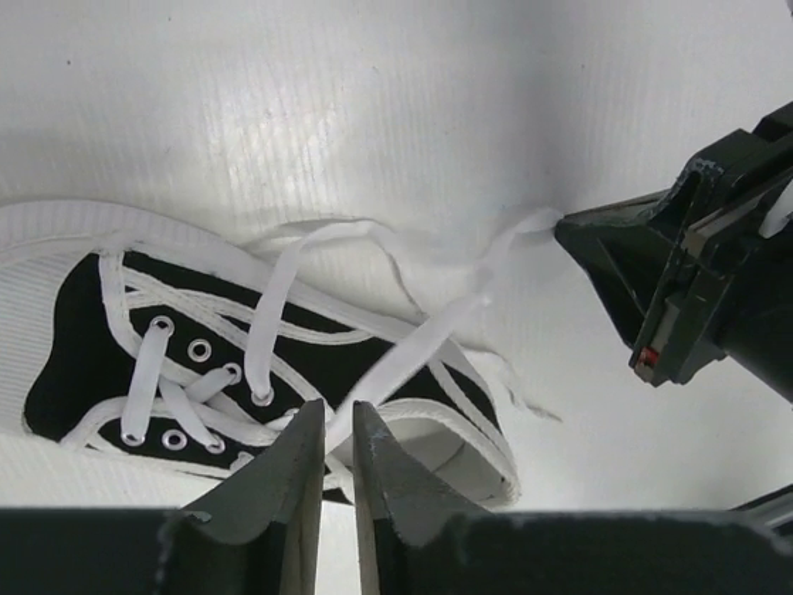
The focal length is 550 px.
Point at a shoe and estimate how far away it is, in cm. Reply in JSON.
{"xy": [107, 327], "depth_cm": 22.6}
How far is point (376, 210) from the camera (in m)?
0.250
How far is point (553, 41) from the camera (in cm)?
24.4
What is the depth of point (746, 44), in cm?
27.6
